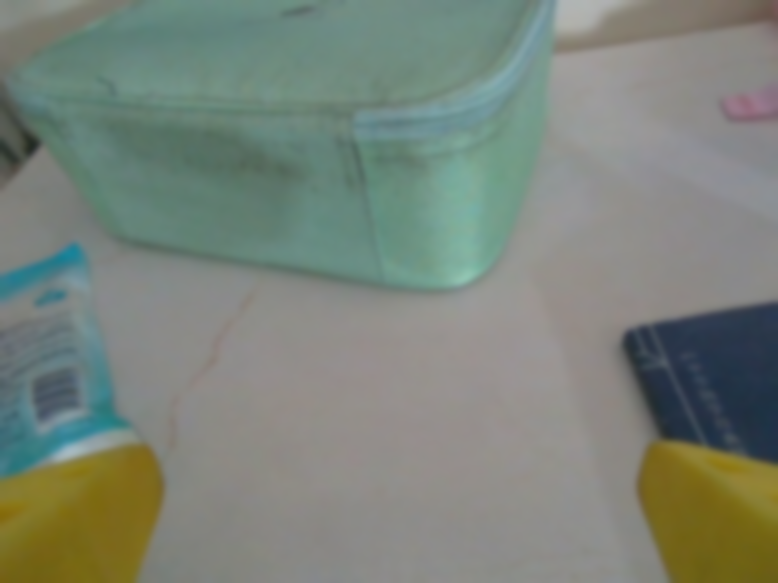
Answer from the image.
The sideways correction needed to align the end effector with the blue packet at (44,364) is 15 cm to the left.
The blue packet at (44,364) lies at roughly 21 cm from the camera.
